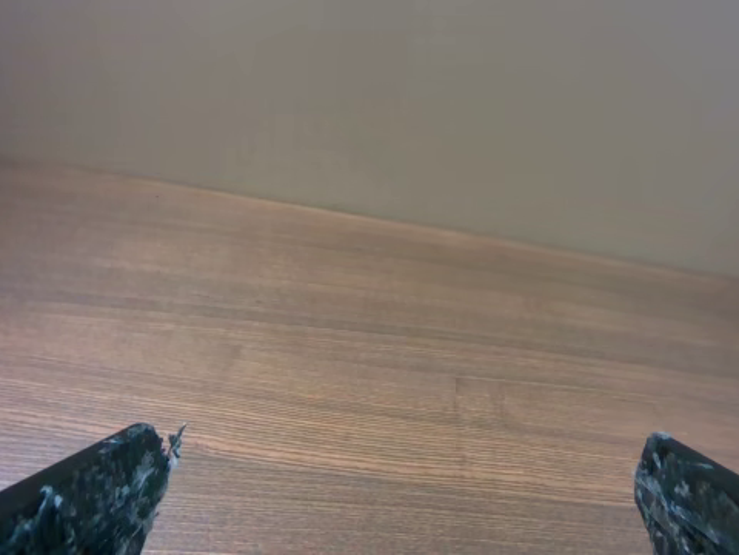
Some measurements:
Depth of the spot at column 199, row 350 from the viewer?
36.9 cm

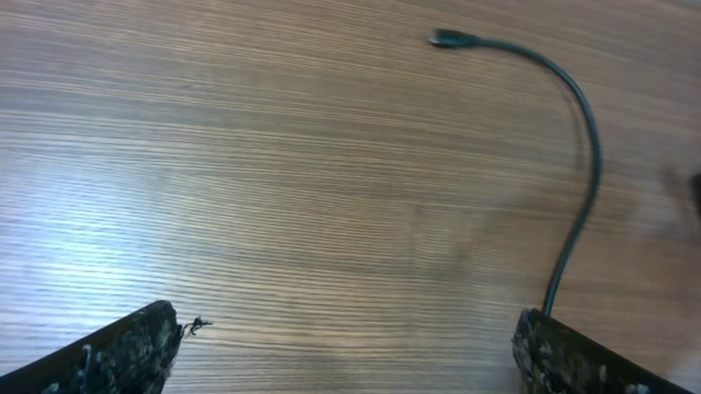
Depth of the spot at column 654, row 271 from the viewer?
27.9 cm

